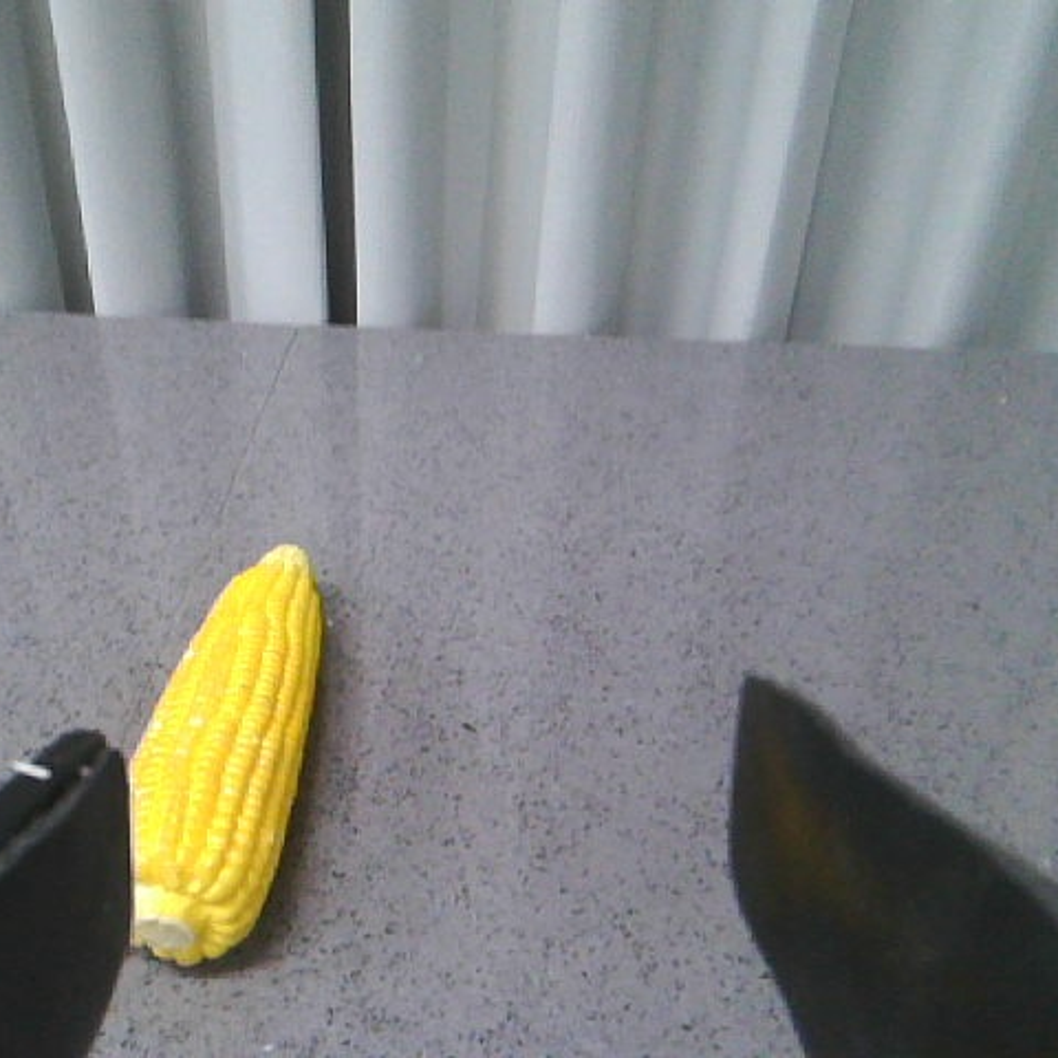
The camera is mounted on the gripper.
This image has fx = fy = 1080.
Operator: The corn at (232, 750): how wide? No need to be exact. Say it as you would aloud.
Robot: fifty-one millimetres
